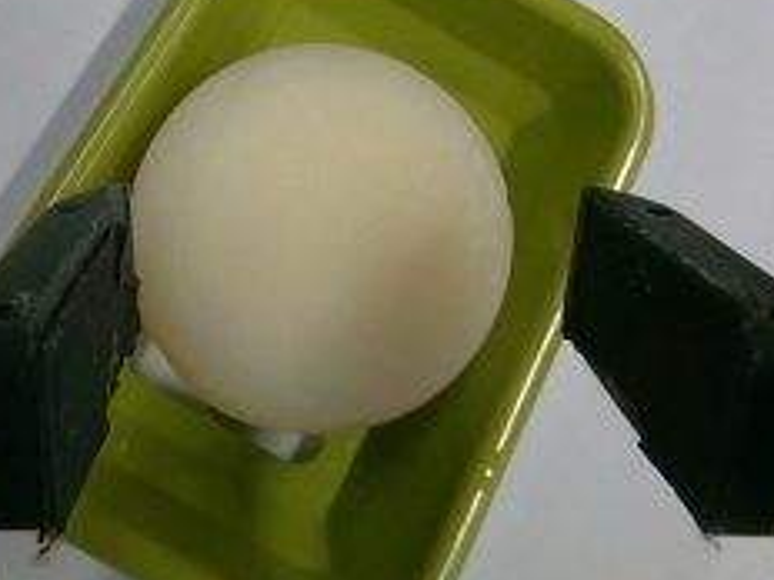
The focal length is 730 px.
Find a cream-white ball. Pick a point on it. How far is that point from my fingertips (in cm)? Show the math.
Where the fingertips would meet: at (352, 238), depth ≈ 11.4 cm
Cream-white ball: at (321, 215), depth ≈ 11.4 cm
Forward = object depth - fingertip depth = 11.4 - 11.4 = 0.0 cm
Right of the fingertips ≈ -0.5 cm
Down from the fingertips ≈ -0.4 cm
Straight-line distance = √(forward² + right² + down²) = √(0.0² + (-0.5)² + (-0.4)²) = 0.6 cm
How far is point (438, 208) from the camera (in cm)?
11.7
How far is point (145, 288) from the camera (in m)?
0.115
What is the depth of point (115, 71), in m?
0.163
